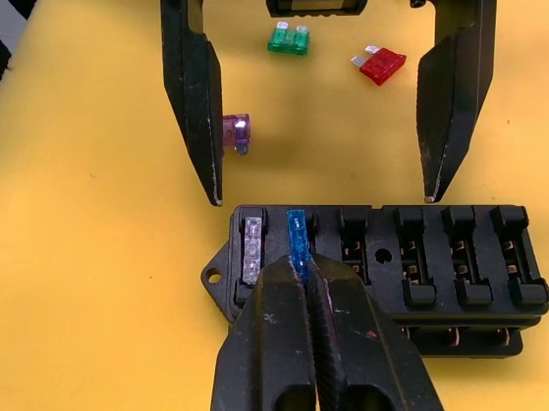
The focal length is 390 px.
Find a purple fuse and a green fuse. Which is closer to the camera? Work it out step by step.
Purple fuse: pixel (236, 130), depth ≈ 15.2 cm
Green fuse: pixel (290, 40), depth ≈ 17.4 cm
Compare the depths: 15.2 < 17.4
Closer to the camera: purple fuse
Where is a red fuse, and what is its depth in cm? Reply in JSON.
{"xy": [382, 66], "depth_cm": 16.8}
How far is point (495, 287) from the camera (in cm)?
10.6
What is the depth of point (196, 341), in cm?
12.7
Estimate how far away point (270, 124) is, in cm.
16.1
